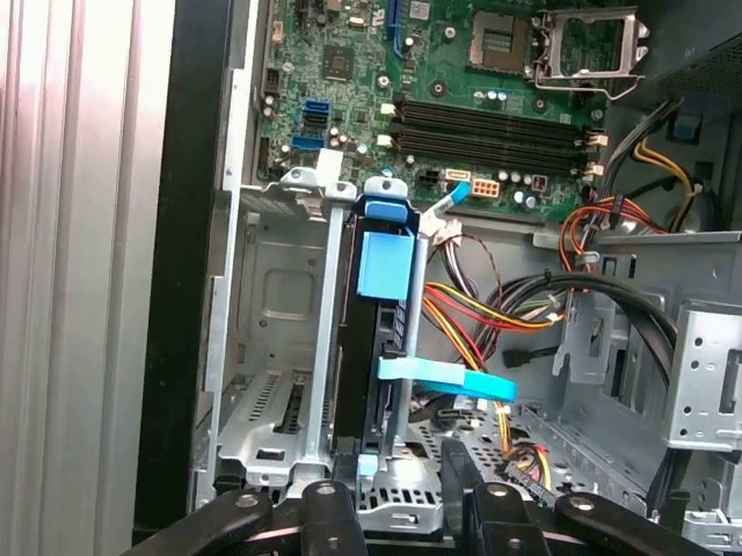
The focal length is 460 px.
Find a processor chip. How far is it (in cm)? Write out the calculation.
Location: (336, 57)
Edge pixels: (336, 80), (339, 47)
Size in the image = sqrt((339 - 336)^2 + (80 - 47)^2) = 33 px
Actual size: about 2.3 cm
Distance = focal length * actual size / size in the image = 460 * 2.3 / 33 = 32.1 cm
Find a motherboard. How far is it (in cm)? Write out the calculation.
Location: (413, 86)
Edge pixels: (262, 87), (603, 115)
Size in the image = sqrt((603 - 262)^2 + (115 - 87)^2) = 342 px
Actual size: about 24.2 cm
Distance = focal length * actual size / size in the image = 460 * 24.2 / 342 = 32.5 cm
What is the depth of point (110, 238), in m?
0.327
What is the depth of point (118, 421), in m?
0.338
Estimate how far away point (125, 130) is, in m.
0.323
